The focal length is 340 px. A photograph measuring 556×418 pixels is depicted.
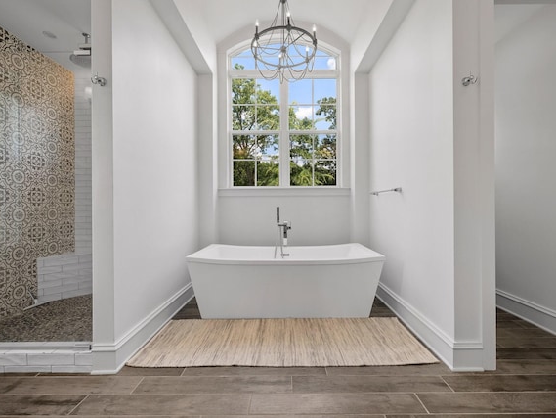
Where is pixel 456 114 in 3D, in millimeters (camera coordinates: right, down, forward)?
(1044, -553, 1978)

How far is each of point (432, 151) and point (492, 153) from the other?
0.39 metres

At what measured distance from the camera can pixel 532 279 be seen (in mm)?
2744

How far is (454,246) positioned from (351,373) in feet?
3.10

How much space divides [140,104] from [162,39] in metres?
0.79

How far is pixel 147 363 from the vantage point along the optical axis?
6.83 feet

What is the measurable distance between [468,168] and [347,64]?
270cm

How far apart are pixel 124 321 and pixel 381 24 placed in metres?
2.99

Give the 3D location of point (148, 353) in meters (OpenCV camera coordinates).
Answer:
(-0.83, 0.92, 2.22)

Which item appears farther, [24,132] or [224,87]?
[224,87]

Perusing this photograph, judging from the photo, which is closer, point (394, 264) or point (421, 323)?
point (421, 323)

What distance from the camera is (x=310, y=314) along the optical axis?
2.85 metres

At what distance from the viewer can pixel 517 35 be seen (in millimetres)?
2849

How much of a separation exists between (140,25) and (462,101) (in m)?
2.15

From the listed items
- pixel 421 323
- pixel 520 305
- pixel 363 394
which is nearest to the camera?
pixel 363 394

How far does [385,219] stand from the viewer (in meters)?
3.35

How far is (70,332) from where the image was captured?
2300mm

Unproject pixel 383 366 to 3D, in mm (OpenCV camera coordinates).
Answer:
(622, 925, 2007)

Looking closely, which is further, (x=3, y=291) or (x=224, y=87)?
(x=224, y=87)

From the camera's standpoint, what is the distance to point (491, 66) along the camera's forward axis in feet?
6.39

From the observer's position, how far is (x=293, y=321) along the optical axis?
2.79 meters

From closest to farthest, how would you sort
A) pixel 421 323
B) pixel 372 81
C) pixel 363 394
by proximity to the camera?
pixel 363 394
pixel 421 323
pixel 372 81

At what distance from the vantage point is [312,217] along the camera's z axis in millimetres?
4128
